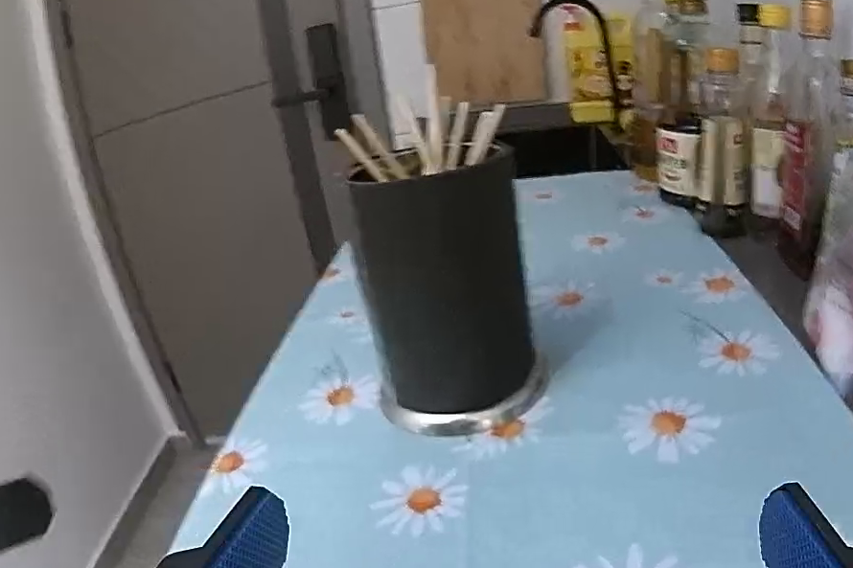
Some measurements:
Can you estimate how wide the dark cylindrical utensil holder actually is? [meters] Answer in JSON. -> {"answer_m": 0.097}
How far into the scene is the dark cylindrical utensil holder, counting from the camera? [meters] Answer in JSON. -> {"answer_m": 0.324}
